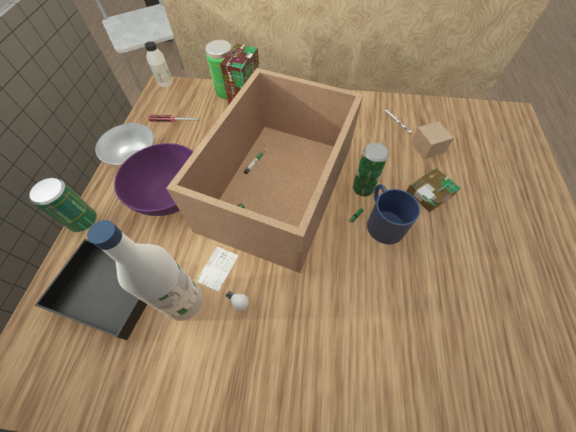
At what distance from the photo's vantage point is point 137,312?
563 mm

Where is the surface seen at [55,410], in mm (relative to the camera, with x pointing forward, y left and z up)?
(500, 394, -329)

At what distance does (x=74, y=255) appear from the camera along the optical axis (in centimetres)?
60.5

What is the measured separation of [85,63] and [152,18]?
1.391 m

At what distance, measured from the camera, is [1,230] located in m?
0.684

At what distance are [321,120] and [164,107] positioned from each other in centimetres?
48.5

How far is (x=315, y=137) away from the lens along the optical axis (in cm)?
79.8

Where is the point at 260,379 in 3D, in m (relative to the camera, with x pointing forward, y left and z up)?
(0.521, 0.049, -0.289)

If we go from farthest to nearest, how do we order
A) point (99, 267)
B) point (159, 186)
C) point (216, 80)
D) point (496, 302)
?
point (216, 80) → point (159, 186) → point (99, 267) → point (496, 302)

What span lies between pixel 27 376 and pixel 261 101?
73.7cm

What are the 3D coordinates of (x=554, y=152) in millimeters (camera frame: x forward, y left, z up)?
(1933, -1746, 417)

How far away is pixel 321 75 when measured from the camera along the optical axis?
1.164m

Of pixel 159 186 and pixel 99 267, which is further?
pixel 159 186

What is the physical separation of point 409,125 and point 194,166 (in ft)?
2.018

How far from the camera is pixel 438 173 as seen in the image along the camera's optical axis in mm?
717

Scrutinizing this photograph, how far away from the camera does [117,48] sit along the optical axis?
176.5 cm

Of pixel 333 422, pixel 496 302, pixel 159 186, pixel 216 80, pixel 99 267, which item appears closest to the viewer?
pixel 333 422

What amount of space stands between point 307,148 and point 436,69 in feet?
2.216

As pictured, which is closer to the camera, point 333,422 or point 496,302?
point 333,422

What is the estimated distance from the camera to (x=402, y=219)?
677mm

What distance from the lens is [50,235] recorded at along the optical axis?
815 mm

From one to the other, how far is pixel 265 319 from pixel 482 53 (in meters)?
1.135

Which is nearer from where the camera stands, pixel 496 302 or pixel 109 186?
pixel 496 302
